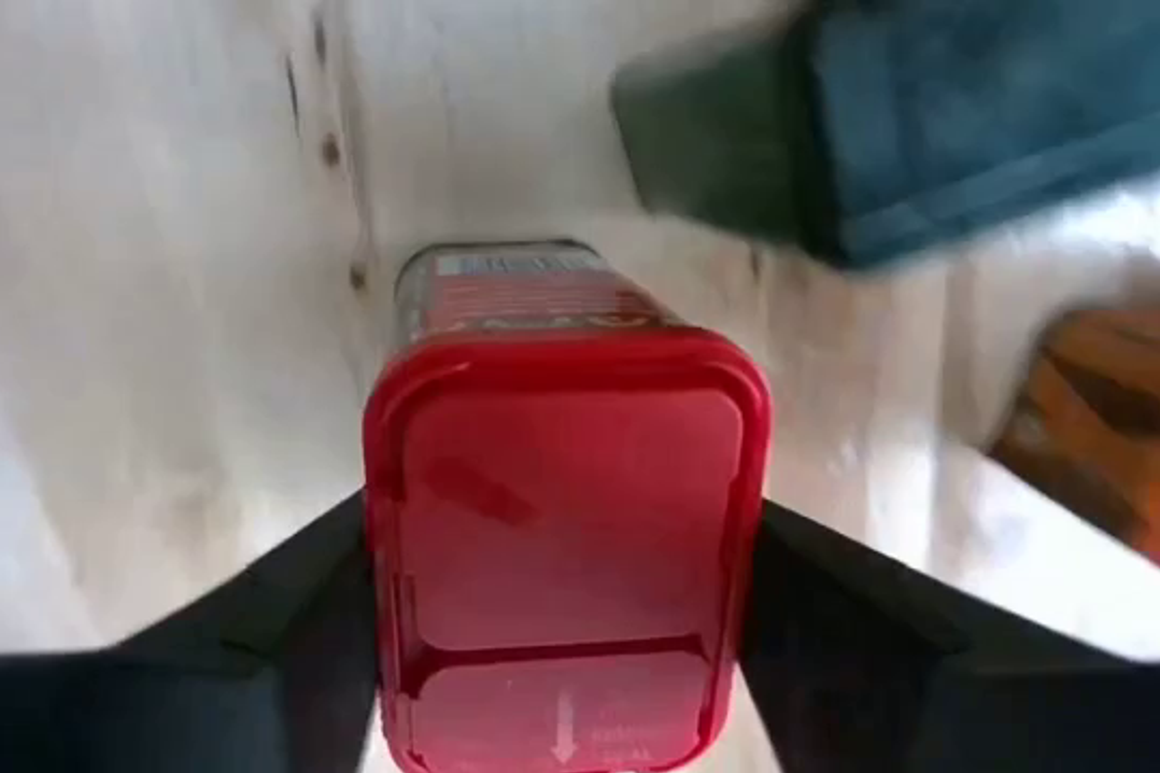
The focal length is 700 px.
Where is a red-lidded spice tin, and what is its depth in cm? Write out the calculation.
Location: (558, 517)
Edges: (366, 508), (760, 508)
Size in the image = 760 - 366 = 394 px
Actual size: about 4.6 cm
Depth = focal length * actual size / size in the image = 700 * 4.6 / 394 = 8.2 cm
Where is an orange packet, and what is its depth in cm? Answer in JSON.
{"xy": [1102, 410], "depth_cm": 15.1}
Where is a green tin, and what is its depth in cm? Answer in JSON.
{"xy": [909, 108], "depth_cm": 7.0}
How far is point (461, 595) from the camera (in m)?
0.08
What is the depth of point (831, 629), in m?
0.07
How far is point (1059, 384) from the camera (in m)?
0.16
